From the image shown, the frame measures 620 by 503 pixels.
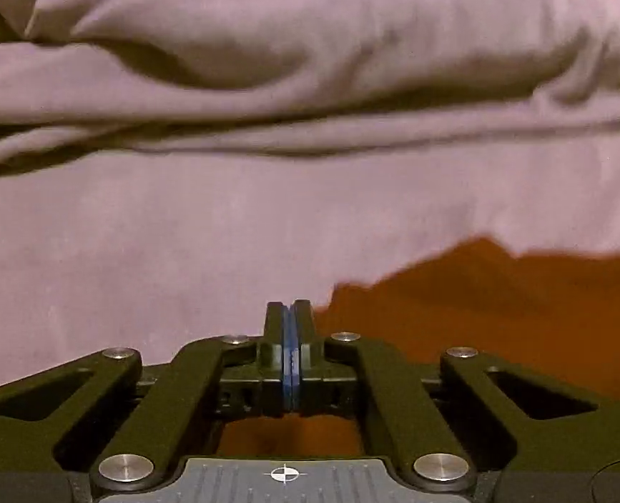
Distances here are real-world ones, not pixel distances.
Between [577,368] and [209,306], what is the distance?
0.650 ft

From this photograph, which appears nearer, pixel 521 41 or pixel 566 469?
pixel 566 469

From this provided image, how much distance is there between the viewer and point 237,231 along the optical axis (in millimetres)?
342

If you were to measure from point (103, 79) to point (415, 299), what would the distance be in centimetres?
30.0

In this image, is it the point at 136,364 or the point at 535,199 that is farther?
the point at 535,199

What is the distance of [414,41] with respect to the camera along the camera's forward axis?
37.9 cm

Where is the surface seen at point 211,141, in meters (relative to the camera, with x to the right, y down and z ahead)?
(-0.075, -0.083, 0.399)

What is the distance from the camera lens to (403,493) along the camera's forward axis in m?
0.061

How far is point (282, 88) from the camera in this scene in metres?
0.390

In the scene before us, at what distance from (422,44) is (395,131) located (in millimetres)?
70

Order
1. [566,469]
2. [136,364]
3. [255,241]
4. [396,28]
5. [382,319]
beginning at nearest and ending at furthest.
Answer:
[566,469]
[136,364]
[382,319]
[255,241]
[396,28]

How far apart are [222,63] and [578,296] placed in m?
0.295

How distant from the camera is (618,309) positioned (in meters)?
0.256

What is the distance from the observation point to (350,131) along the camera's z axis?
39.5cm

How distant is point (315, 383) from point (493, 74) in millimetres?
362

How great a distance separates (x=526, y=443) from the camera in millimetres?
68

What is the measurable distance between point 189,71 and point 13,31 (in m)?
0.197

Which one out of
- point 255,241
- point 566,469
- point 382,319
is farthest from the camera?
point 255,241

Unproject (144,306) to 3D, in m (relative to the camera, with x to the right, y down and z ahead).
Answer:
(-0.094, 0.033, 0.299)

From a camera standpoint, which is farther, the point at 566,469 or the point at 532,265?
the point at 532,265

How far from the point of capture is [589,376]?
229mm

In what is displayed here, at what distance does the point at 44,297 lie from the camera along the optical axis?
0.993 feet

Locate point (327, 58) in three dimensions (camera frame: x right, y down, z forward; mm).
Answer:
(14, -141, 378)
